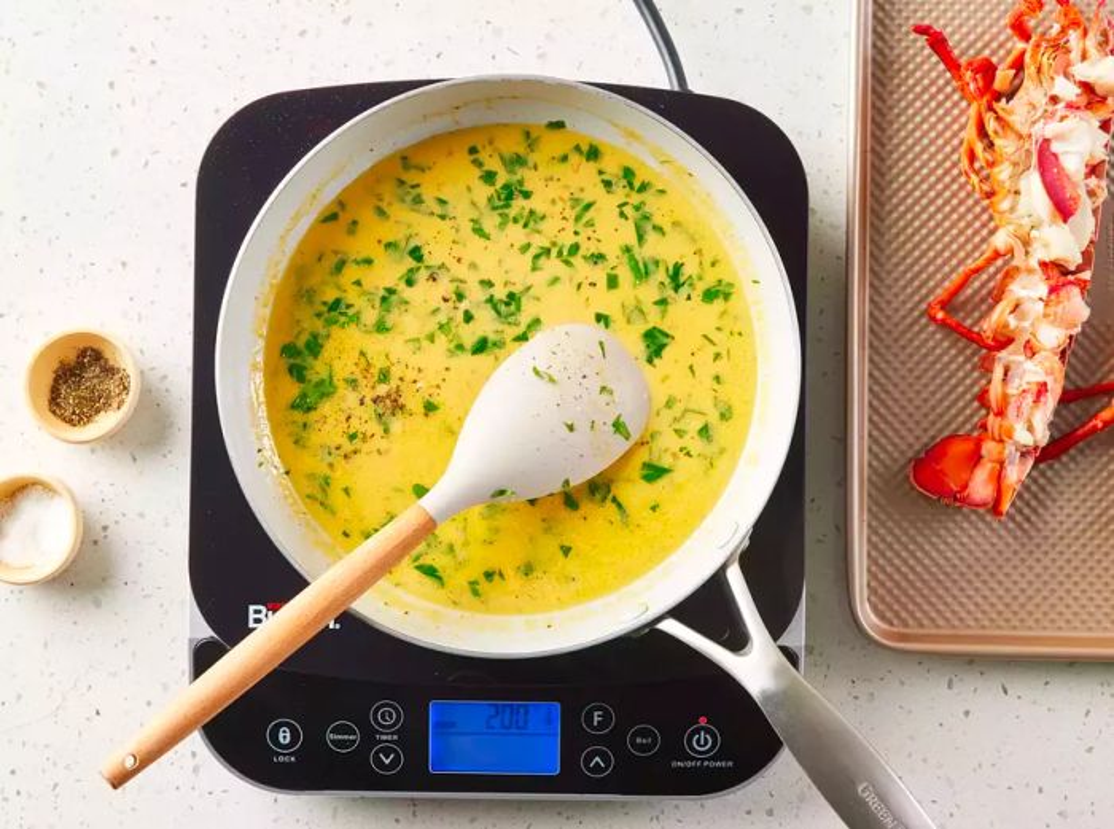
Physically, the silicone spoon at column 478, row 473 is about 31.5cm in length.
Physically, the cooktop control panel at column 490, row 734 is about 28.9cm in length.
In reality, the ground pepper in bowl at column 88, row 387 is 4.4cm wide.
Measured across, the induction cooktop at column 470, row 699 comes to 32.4cm.
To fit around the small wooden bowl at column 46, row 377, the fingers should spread 5.8cm.
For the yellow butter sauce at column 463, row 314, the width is 23.6cm.
